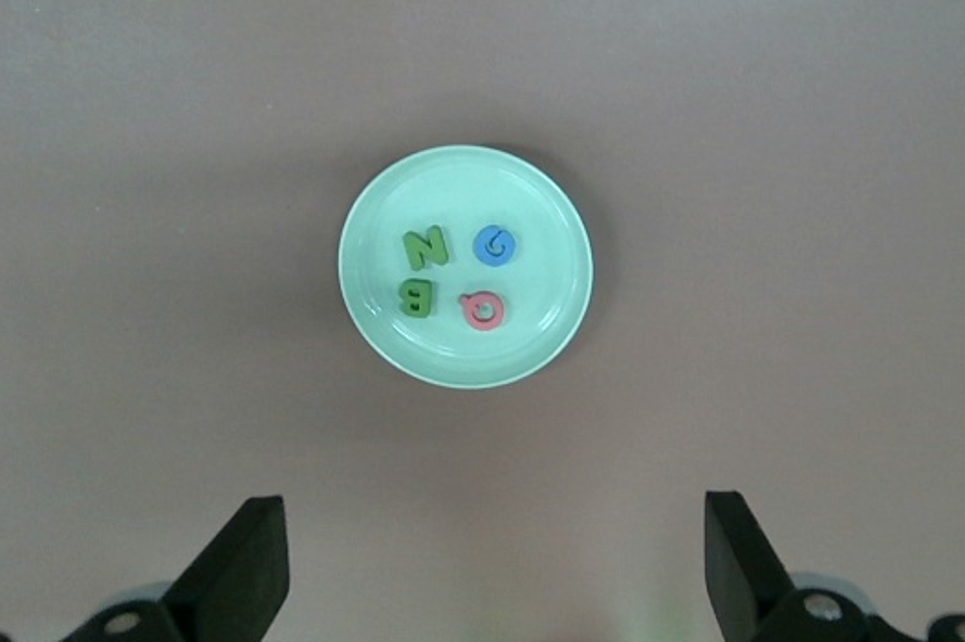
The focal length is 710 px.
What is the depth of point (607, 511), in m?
0.632
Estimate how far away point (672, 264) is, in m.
0.570
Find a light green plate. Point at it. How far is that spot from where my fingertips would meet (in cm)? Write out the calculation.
Where the fingertips would meet: pixel (495, 505), depth ≈ 16.4 cm
Light green plate: pixel (411, 258), depth ≈ 57.0 cm
Forward = object depth - fingertip depth = 57.0 - 16.4 = 40.6 cm
Right of the fingertips ≈ -9.5 cm
Down from the fingertips ≈ -5.1 cm
Straight-line distance = √(forward² + right² + down²) = √(40.6² + (-9.5)² + (-5.1)²) = 42.0 cm
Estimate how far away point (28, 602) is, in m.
0.685
